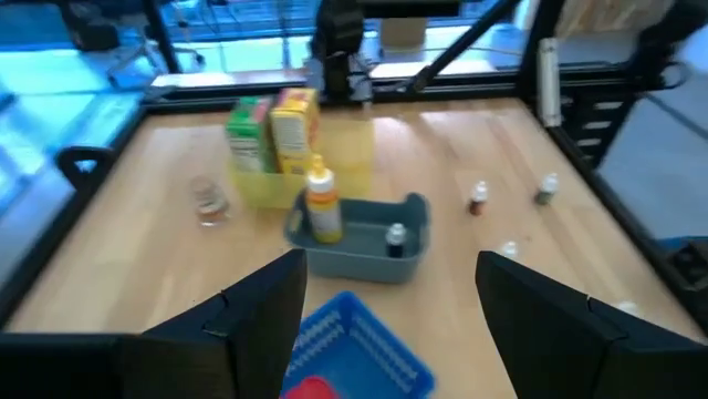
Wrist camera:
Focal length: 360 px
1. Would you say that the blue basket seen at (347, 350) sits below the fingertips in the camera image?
Yes.
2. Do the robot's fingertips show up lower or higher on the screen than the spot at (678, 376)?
Higher.
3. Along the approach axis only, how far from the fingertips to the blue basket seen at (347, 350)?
Approx. 17.9 cm.
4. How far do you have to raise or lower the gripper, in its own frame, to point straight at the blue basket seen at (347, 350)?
Down 19.6 cm.
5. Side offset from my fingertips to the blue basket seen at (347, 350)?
Left 2.0 cm.
